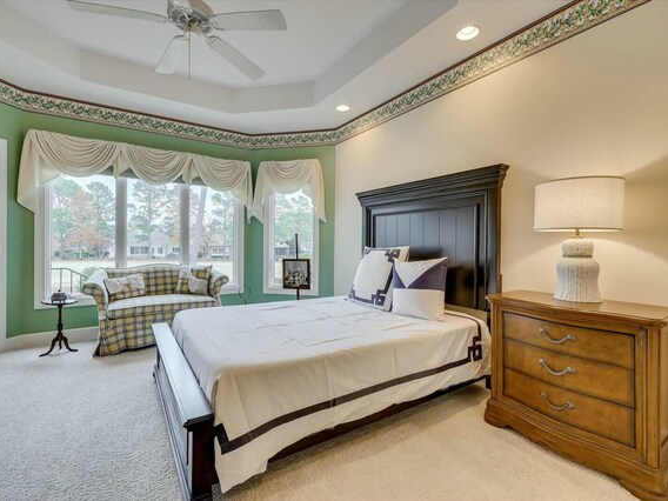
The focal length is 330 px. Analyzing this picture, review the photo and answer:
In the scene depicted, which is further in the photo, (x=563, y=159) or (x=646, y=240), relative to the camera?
(x=563, y=159)

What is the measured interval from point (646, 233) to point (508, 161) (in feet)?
3.23

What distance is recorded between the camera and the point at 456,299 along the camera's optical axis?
2.80 m

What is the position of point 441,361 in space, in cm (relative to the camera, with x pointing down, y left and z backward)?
(72, -70, -212)

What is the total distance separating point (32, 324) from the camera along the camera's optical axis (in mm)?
3590

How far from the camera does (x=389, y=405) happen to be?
190cm

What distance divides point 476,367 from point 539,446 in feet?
1.86

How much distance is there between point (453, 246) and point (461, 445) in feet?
5.06

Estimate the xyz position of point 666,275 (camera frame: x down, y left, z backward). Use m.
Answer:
(0.14, -1.83, -1.79)

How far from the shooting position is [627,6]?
6.29 feet

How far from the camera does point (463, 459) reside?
1.75m

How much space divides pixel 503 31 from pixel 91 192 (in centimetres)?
456

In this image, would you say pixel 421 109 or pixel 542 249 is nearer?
pixel 542 249

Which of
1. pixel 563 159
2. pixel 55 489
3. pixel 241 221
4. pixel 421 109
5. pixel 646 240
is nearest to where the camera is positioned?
pixel 55 489

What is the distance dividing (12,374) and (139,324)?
101 centimetres

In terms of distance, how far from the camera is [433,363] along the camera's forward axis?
81.7 inches

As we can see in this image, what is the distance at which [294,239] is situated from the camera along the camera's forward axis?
186 inches

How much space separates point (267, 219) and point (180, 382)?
3395mm

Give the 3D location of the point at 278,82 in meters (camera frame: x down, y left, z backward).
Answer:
(-1.95, 0.65, -3.78)

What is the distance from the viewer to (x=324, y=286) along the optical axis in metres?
4.52

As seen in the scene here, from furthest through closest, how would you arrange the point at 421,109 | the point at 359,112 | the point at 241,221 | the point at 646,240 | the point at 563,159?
the point at 241,221, the point at 359,112, the point at 421,109, the point at 563,159, the point at 646,240

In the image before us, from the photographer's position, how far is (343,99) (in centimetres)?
353

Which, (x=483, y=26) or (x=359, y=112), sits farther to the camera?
(x=359, y=112)
